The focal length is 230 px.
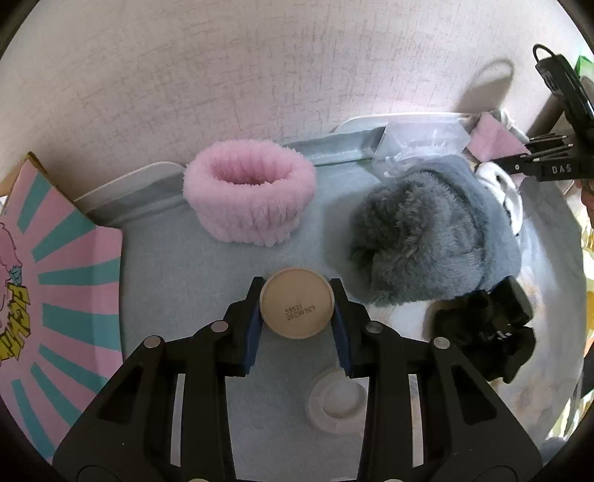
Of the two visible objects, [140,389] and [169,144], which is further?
[169,144]

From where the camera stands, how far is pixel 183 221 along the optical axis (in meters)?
0.123

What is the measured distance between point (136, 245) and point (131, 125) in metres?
0.071

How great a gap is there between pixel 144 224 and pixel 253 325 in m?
0.098

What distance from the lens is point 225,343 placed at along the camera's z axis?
69 millimetres

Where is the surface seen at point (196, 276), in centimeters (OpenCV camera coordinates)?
(-5.1, 2.1, 10.8)

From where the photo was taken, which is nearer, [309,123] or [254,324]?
[254,324]

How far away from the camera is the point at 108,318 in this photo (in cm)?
8.7

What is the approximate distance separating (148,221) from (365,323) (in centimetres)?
13.4

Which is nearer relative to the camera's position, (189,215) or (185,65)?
(185,65)

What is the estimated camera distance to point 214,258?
112mm

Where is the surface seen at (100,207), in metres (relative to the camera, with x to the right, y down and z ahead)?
(-0.133, -0.019, 0.112)

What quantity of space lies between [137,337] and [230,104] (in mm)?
132

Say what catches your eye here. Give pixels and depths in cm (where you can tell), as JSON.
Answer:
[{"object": "small round tan jar", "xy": [296, 303], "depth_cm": 9.2}, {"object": "white ring-shaped lid", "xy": [336, 404]}, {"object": "light blue cloth", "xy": [178, 260], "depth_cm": 11.2}, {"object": "wall", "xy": [260, 74], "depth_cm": 9.2}, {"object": "pink fluffy band", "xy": [250, 197]}]

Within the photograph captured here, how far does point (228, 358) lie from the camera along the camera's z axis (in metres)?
0.063

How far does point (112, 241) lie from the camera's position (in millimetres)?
106

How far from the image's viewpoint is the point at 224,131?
0.372 feet

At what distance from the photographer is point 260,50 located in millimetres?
80
